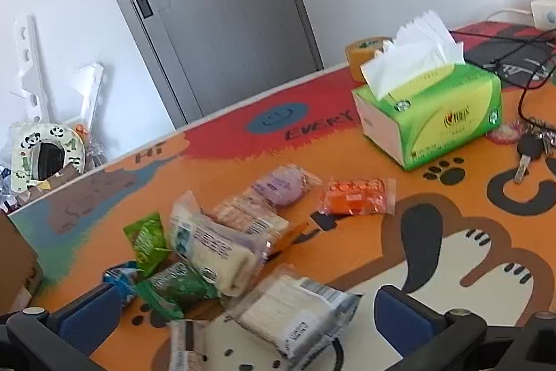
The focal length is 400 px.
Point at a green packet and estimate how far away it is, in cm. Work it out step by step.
Pixel: (146, 234)
Edges: (134, 251), (165, 238)
Size in the image = sqrt((165 - 134)^2 + (251 - 238)^2) = 34 px
Real size: about 3.2 cm
Distance = focal length * real size / size in the image = 400 * 3.2 / 34 = 37.6 cm
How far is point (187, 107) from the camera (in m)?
2.055
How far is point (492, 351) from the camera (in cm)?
7.3
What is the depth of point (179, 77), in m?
1.976
